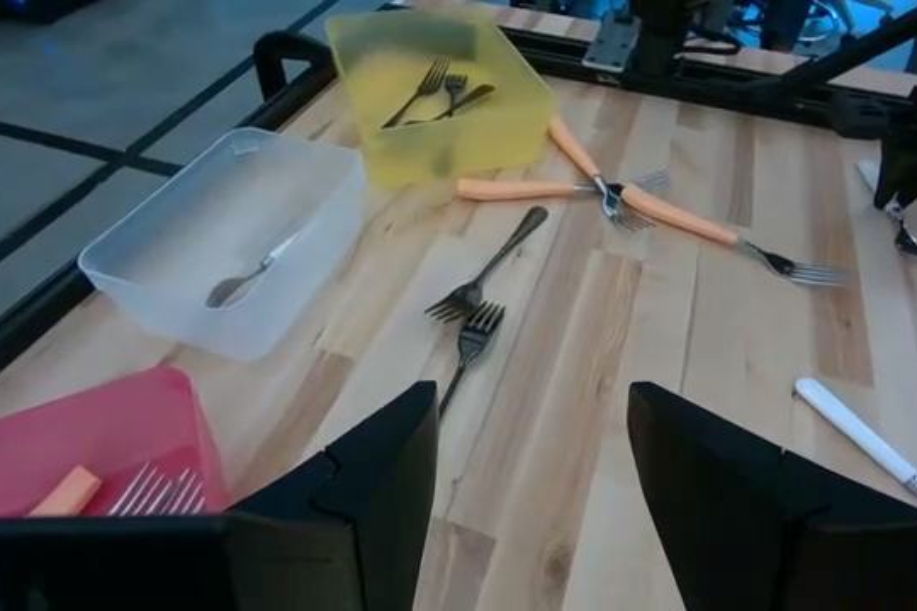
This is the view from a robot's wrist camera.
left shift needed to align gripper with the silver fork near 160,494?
Yes.

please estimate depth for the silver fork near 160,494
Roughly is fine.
319 mm.

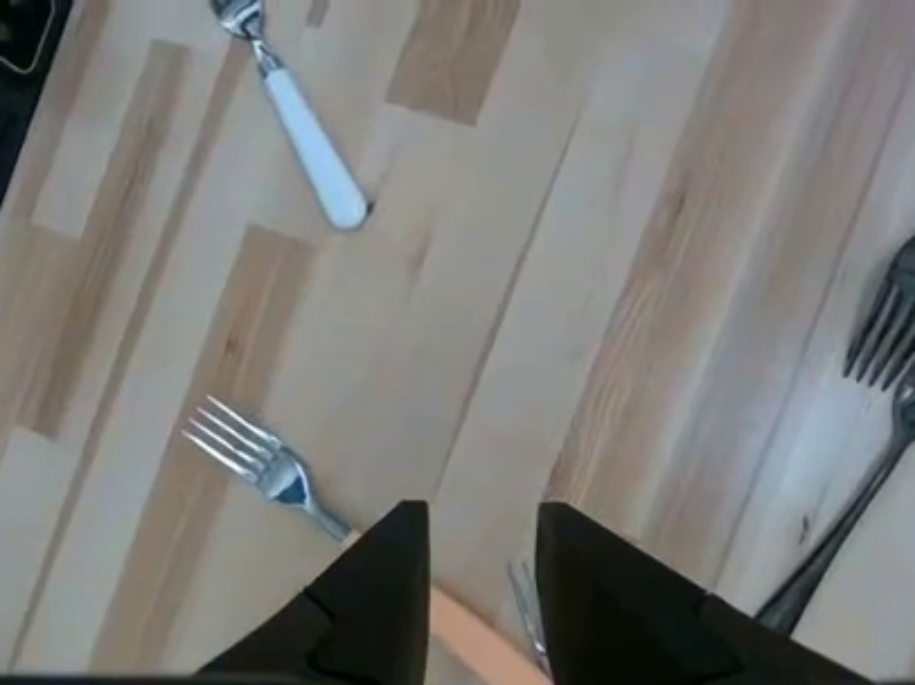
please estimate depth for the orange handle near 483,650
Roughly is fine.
307 mm.

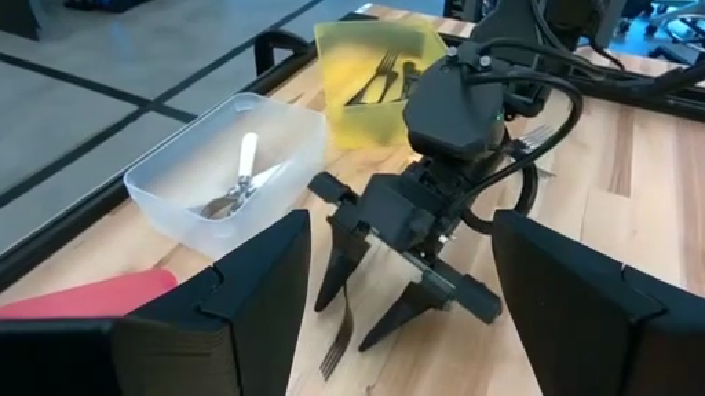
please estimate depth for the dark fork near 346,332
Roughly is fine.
363 mm.

